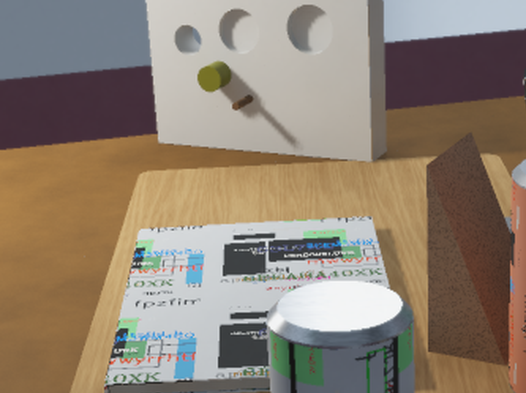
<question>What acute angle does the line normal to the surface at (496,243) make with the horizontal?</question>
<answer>Roughly 22°</answer>
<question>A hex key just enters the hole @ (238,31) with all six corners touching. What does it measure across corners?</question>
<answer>Roughly 4 centimeters</answer>
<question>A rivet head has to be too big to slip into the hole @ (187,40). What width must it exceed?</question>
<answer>Roughly 3 centimeters</answer>
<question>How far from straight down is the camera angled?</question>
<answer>Roughly 71°</answer>
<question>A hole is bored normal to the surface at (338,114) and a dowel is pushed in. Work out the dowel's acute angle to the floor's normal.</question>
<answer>Roughly 90°</answer>
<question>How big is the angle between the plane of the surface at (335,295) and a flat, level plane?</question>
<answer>Roughly 0°</answer>
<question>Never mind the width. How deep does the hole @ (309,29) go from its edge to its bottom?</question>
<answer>Roughly 1 centimeter</answer>
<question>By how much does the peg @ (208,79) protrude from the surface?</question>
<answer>Roughly 2 centimeters</answer>
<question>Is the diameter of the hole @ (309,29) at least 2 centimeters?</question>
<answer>Yep</answer>
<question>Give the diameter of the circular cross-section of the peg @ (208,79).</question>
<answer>Roughly 2 centimeters</answer>
